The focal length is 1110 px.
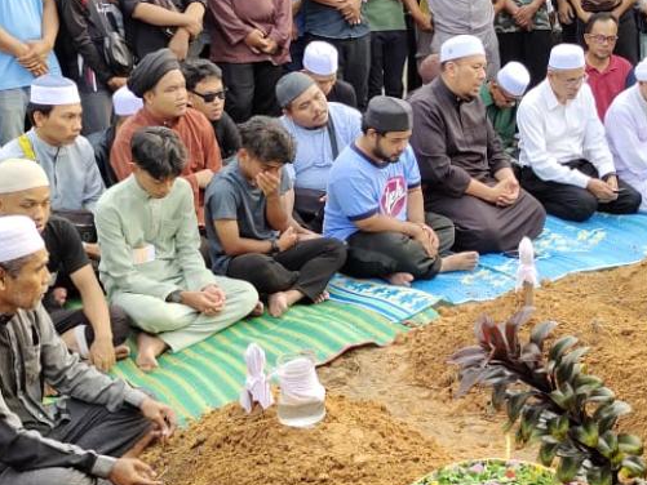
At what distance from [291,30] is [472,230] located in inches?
84.2

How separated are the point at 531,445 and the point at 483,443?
0.26 m

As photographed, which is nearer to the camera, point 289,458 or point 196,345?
point 289,458

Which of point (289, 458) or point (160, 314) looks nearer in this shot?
point (289, 458)

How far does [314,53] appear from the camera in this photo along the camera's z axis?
7739 millimetres

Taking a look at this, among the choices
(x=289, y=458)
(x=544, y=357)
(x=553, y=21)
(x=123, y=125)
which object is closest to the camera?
(x=544, y=357)

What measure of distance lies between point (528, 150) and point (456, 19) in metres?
1.42

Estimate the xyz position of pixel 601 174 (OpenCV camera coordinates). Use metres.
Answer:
(2.08, -0.51, 8.22)

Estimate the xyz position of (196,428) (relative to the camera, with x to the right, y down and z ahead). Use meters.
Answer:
(-0.56, 0.83, 4.94)

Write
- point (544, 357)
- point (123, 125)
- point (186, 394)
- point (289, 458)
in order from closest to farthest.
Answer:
point (544, 357) < point (289, 458) < point (186, 394) < point (123, 125)

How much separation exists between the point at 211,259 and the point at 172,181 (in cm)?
82

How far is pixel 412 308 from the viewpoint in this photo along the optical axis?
6.51m

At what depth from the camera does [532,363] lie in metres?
2.95

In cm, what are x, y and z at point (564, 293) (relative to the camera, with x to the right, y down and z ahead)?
(142, 30, 644)

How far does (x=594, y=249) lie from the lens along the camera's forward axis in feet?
24.5

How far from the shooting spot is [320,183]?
7.48 meters

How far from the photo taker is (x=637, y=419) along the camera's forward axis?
488cm

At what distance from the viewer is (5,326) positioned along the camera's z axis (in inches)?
176

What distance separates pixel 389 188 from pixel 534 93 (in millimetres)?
1819

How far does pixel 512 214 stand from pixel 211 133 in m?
2.10

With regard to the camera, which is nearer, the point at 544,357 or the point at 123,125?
the point at 544,357

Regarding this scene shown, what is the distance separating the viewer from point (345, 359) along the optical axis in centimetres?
596

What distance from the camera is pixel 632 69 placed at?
9131 mm
